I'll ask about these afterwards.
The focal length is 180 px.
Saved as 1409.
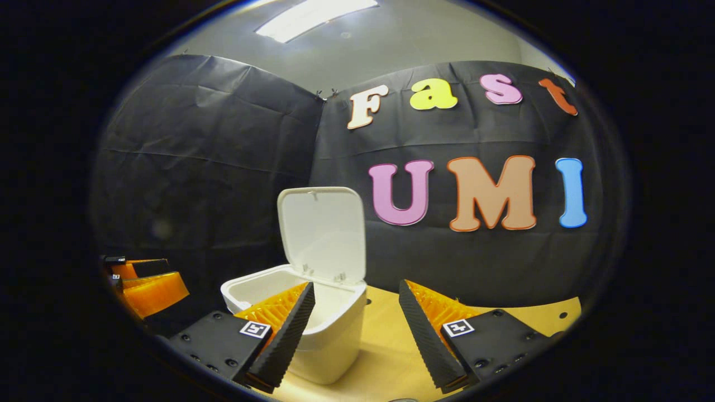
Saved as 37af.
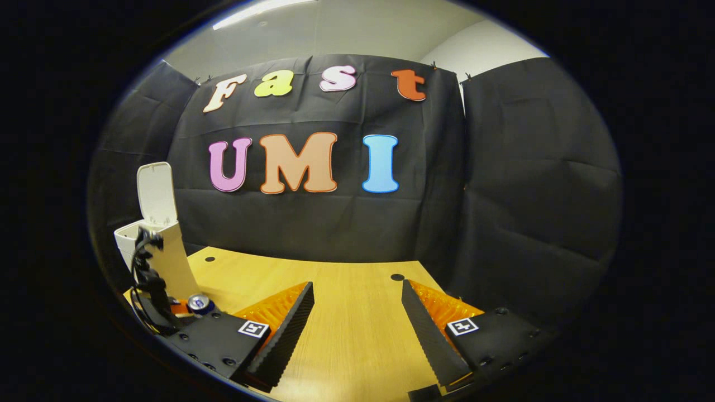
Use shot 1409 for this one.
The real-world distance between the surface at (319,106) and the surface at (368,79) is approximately 18.6 inches.
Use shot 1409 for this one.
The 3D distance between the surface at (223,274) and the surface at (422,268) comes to 44.9 inches.
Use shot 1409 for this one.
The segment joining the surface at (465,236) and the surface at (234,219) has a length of 45.8 inches.
